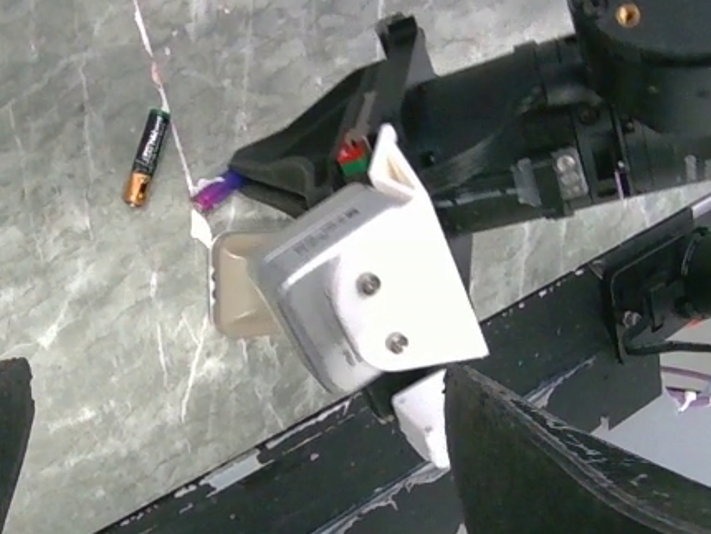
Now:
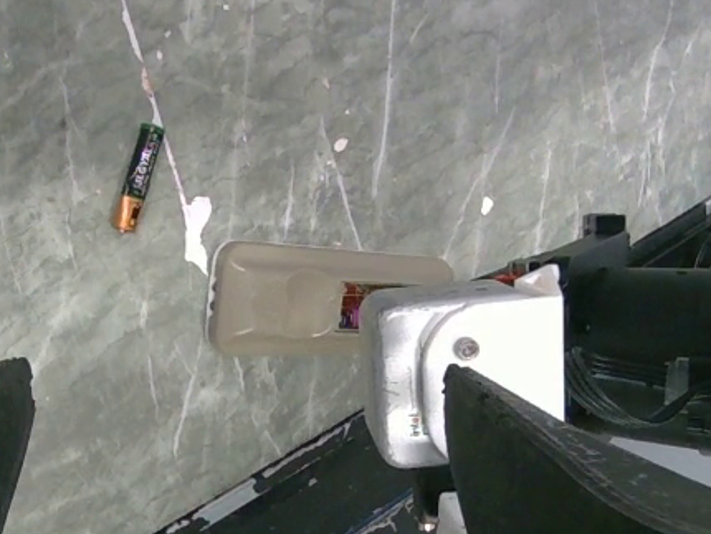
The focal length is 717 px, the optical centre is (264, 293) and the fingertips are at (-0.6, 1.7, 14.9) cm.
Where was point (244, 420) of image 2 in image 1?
[248, 391]
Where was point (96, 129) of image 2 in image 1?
[111, 115]
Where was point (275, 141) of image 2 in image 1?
[272, 131]
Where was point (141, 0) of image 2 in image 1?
[151, 3]
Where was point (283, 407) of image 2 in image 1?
[285, 381]
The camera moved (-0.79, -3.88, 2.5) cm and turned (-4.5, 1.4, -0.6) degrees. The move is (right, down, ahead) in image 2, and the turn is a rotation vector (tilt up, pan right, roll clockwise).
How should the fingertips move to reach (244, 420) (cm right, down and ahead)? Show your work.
In image 1: (248, 391)
Lens distortion: small
Without the rotation = (248, 391) rotated by (4.5, -1.4, 0.6) degrees = (230, 334)
Shift in y = 334 - 420 = -86 px
Pixels from centre = 334 - 293 = 41 px
Depth = (focal length · move down - pixels from centre · move ahead) / shift = (717 · (-3.88) - 41 · 2.5) / (-86) = (-2781.96 - 102.5) / (-86) = -2884.46 / (-86) = 33.5 cm
Right of the camera = (x - centre x) · depth / focal length = (244 - 264) · 33.5 / 717 = -0.9 cm
Down from the camera = (y - centre y) · depth / focal length = (420 - 293) · 33.5 / 717 = 5.9 cm
Offset = (right, down, depth) - fingertips = (-0.9, 5.9, 33.5) - (-0.6, 1.7, 14.9) = (-0.3, 4.2, 18.6) cm
Would the fingertips close on that exact spot? no
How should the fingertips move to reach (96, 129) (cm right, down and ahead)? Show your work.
In image 1: (111, 115)
Lens distortion: small
Without the rotation = (111, 115) rotated by (4.5, -1.4, 0.6) degrees = (91, 51)
Shift in y = 51 - 129 = -78 px
Pixels from centre = 51 - 293 = -242 px
Depth = (focal length · move down - pixels from centre · move ahead) / shift = (717 · (-3.88) - (-242) · 2.5) / (-78) = (-2781.96 - (-605)) / (-78) = -2176.96 / (-78) = 27.9 cm
Right of the camera = (x - centre x) · depth / focal length = (96 - 264) · 27.9 / 717 = -6.5 cm
Down from the camera = (y - centre y) · depth / focal length = (129 - 293) · 27.9 / 717 = -6.4 cm
Offset = (right, down, depth) - fingertips = (-6.5, -6.4, 27.9) - (-0.6, 1.7, 14.9) = (-5.9, -8.1, 13.0) cm
Would the fingertips close on that exact spot? no
